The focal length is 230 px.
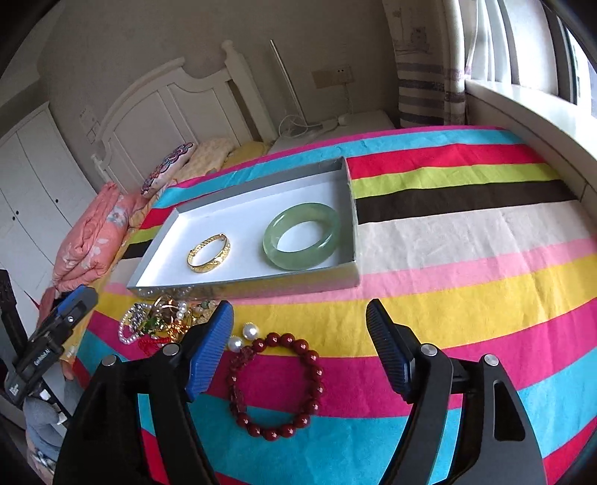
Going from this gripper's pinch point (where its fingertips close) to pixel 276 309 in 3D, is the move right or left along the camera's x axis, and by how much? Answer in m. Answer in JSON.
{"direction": "left", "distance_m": 0.021}

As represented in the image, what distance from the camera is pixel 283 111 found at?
94.8cm

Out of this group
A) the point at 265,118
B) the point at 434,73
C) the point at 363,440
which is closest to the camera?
the point at 363,440

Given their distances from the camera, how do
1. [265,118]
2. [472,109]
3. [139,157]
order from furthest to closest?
[139,157], [265,118], [472,109]

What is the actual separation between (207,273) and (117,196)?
1208 millimetres

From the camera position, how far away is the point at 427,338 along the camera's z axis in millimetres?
126

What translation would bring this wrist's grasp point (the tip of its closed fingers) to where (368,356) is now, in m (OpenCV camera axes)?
(0.044, 0.035, 0.005)

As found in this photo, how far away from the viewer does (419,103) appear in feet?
1.78

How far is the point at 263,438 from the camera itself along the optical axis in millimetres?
112

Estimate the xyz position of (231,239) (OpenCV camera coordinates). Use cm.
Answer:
(-8.3, -0.9, 26.9)

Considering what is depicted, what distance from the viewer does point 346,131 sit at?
0.77 m

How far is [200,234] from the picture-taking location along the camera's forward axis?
30.6 cm

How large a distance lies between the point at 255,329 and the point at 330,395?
0.250 feet

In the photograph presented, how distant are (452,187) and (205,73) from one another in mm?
1175

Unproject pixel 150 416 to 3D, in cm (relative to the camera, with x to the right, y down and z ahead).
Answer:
(-14.2, 16.1, 13.7)

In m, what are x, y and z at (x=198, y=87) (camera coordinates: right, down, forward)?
(-0.496, -0.775, 0.842)

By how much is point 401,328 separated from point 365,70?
3.464 feet

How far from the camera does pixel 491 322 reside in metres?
0.11

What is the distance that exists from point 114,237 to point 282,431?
47.10 inches

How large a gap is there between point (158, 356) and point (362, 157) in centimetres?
32.9

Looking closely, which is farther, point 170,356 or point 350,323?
point 350,323

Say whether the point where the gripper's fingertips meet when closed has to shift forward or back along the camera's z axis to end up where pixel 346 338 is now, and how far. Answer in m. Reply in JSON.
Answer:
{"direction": "forward", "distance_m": 0.019}

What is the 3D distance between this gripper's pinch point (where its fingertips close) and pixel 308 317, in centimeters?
4.5

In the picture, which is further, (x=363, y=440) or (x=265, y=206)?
(x=265, y=206)

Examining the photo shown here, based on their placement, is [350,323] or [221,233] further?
[221,233]

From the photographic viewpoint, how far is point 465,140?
263 mm

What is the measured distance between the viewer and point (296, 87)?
0.85 meters
